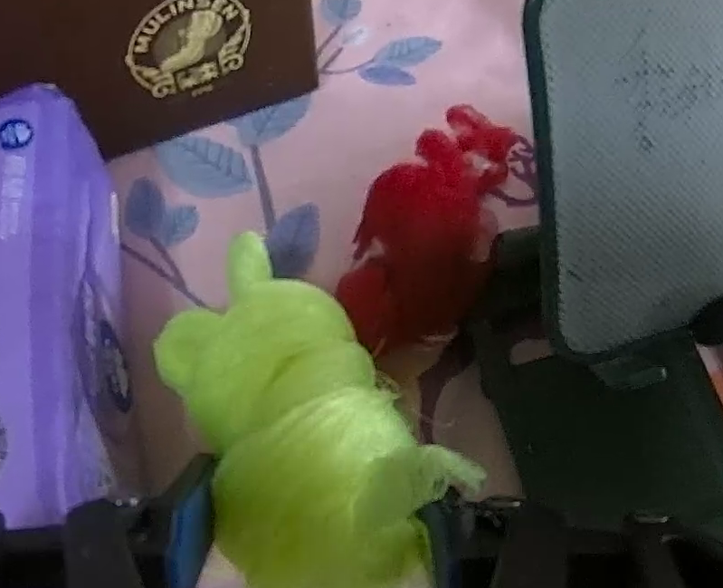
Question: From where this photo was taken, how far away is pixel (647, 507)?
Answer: Around 0.175 meters.

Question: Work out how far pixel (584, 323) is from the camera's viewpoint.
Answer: It's 0.141 meters away.

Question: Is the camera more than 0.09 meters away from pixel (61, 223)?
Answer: yes

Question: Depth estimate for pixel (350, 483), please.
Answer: It's about 0.117 meters away.

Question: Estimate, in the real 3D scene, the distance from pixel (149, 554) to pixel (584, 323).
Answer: approx 0.099 meters

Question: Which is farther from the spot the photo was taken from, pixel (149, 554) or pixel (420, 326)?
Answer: Looks like pixel (420, 326).

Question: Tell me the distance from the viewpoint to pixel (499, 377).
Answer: I'd say 0.196 meters.

